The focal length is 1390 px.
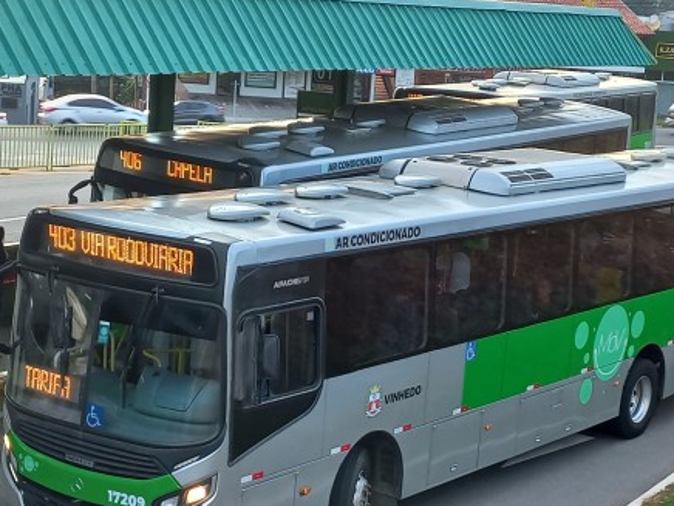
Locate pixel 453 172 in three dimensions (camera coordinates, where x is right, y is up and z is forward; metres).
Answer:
(1.17, 0.80, 13.93)

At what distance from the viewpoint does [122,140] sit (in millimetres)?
16302

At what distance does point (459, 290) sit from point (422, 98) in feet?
34.7

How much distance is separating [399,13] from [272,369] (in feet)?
37.6

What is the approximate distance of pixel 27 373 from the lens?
10.7 meters

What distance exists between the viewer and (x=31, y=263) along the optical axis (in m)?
10.9

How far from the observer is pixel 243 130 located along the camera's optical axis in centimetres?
1790

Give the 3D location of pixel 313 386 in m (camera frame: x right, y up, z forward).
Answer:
(-0.19, -1.04, 10.88)

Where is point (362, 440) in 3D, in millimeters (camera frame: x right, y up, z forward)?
(213, -1565, 11600)

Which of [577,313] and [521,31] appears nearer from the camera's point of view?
[577,313]

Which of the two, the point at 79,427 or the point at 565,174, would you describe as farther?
the point at 565,174

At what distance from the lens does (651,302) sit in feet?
52.0

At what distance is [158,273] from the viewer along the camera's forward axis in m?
10.3

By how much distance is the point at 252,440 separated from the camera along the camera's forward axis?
407 inches

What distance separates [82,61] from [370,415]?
5840 millimetres

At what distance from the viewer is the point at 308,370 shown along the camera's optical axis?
10.8 meters

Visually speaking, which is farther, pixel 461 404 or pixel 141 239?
pixel 461 404

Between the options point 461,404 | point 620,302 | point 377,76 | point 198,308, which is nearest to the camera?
point 198,308

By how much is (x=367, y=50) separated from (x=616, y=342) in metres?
6.55

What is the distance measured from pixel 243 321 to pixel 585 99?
18308 millimetres

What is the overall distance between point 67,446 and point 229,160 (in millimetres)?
5536

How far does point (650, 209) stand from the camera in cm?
1551

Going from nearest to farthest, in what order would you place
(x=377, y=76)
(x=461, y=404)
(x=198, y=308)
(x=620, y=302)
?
(x=198, y=308) → (x=461, y=404) → (x=620, y=302) → (x=377, y=76)
